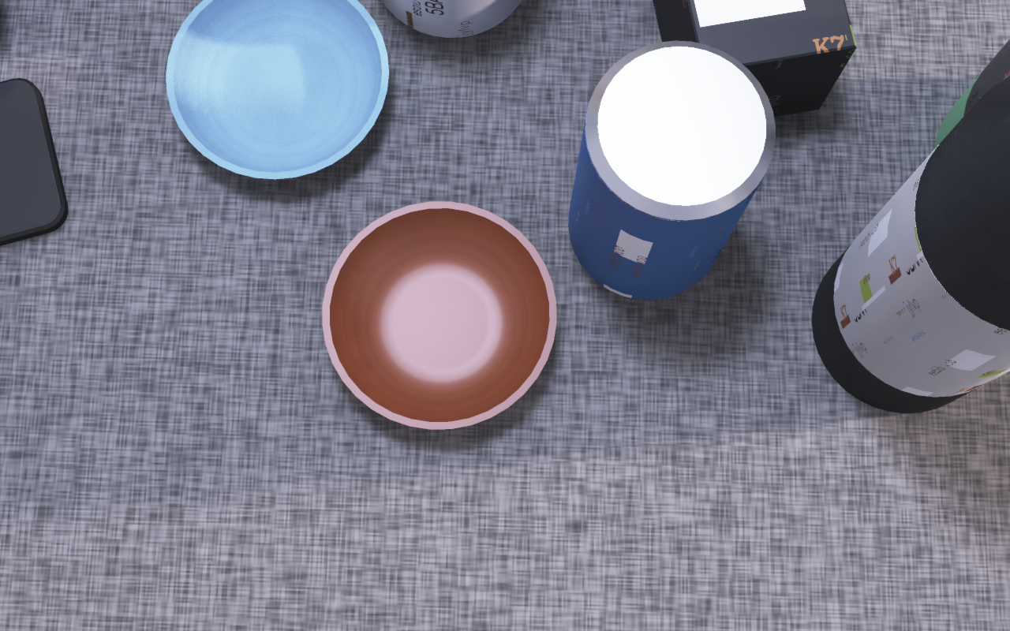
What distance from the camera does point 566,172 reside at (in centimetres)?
61.2

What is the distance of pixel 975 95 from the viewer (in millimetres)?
565

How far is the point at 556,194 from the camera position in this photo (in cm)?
61.0

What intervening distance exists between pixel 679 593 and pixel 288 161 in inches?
9.54

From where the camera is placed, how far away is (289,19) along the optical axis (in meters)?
0.620

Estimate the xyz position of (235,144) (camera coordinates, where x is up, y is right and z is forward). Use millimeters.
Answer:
(73, -115, 606)

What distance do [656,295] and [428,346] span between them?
0.096 m

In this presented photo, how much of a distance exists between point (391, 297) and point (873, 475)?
21.2cm

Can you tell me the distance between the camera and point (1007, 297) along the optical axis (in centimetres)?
41.9

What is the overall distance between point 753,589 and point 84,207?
322 mm

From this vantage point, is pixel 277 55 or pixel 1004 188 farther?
pixel 277 55

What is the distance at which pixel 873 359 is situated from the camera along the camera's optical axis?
53.9 centimetres

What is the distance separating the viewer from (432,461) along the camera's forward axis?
0.583 meters

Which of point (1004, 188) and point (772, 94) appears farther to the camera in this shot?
point (772, 94)

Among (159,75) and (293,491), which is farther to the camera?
(159,75)

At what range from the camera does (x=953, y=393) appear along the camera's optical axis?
54.3 cm

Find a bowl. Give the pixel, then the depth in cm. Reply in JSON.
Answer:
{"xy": [277, 83], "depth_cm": 61.6}

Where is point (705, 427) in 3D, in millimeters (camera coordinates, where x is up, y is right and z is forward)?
(-46, 83, 587)
